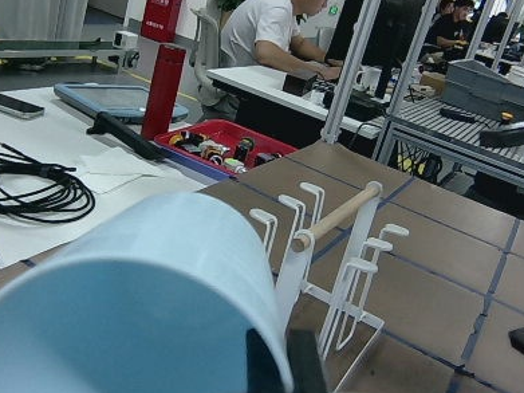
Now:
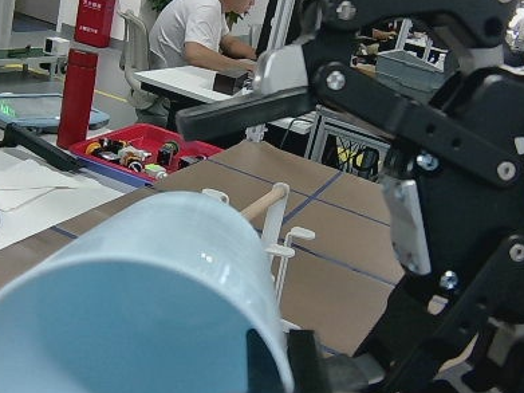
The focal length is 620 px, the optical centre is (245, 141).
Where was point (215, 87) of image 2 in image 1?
[284, 88]
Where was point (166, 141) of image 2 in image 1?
[243, 137]
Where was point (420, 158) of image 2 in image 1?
moved
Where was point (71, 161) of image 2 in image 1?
[156, 151]
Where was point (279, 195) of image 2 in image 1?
[372, 193]
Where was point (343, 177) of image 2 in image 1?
[416, 183]
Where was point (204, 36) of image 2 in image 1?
[276, 36]
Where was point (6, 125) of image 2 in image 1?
[96, 114]
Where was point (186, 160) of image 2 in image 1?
[262, 157]
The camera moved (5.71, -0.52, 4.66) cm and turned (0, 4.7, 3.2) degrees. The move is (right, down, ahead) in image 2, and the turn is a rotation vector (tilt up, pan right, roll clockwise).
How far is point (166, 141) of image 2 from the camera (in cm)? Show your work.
Match in image 1: (243, 137)
Lens distortion: small
With the camera's turn undone = (243, 137) rotated by (0, -4.7, -3.2) degrees = (192, 139)
Parallax in x = 192 - 166 = 26 px
Pixels from centre = 192 - 245 = -53 px
Depth = (focal length · move right - pixels from centre · move ahead) / parallax = (620 · 5.71 - (-53) · 4.66) / 26 = (3540.2 - (-246.98)) / 26 = 3787.18 / 26 = 145.7 cm
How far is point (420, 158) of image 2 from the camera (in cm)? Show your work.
Match in image 1: it moved, so can't triangulate
Estimated depth ≈ 17.9 cm
